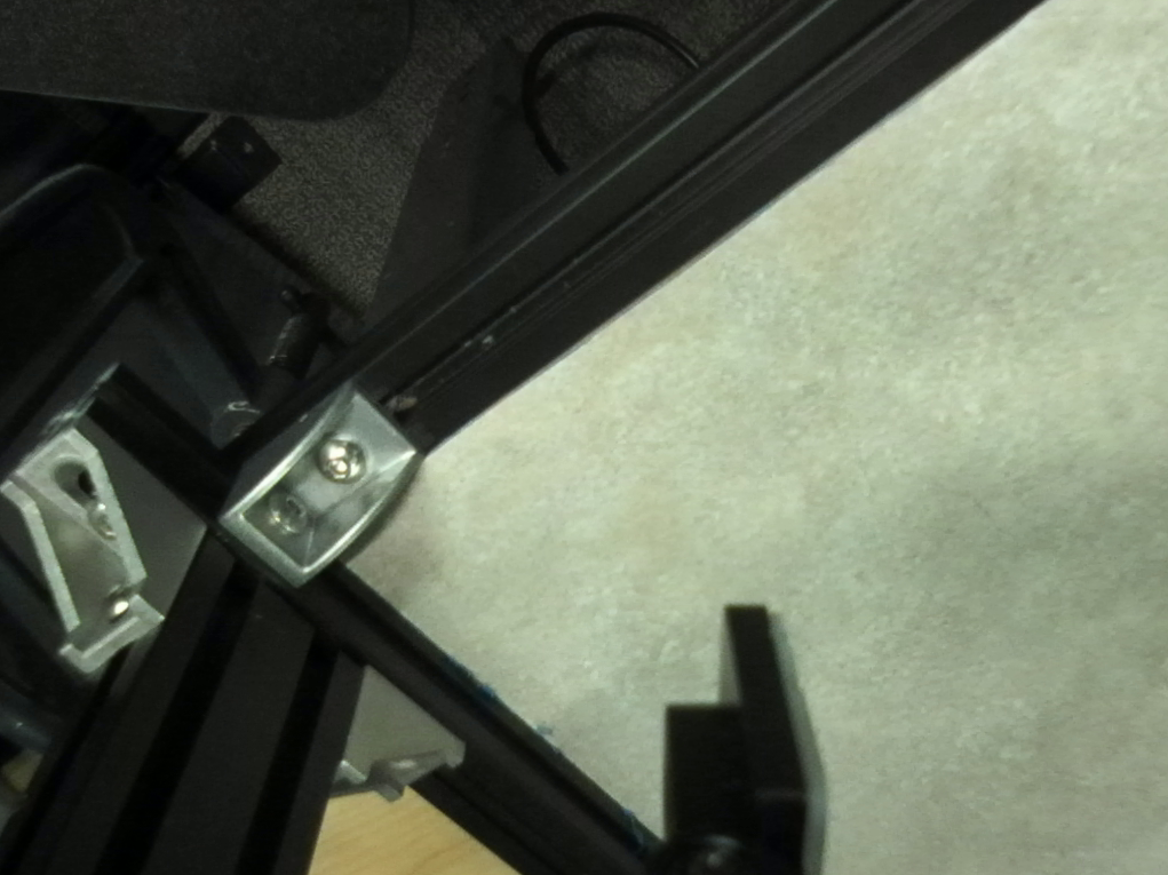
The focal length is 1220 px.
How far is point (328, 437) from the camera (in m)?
0.22
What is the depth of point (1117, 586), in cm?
25.2
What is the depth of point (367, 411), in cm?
22.5
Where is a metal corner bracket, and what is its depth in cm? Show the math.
Location: (318, 484)
Edges: (255, 556), (388, 418)
Apparent size = √((388 - 255)² + (556 - 418)²) = 192 px
Actual size ≈ 3.5 cm
Depth = focal length × actual size / apparent size = 1220 × 3.5 / 192 = 22.2 cm
